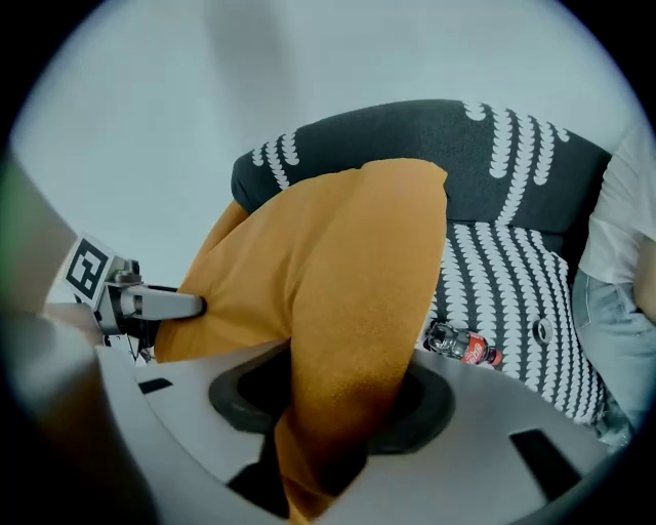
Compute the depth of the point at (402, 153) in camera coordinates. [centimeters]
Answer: 29.4
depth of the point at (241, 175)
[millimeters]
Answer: 491
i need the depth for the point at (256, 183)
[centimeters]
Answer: 48.9
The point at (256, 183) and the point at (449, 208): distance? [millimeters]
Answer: 615
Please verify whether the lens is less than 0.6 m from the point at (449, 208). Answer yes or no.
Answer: yes
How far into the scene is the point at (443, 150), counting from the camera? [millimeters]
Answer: 251
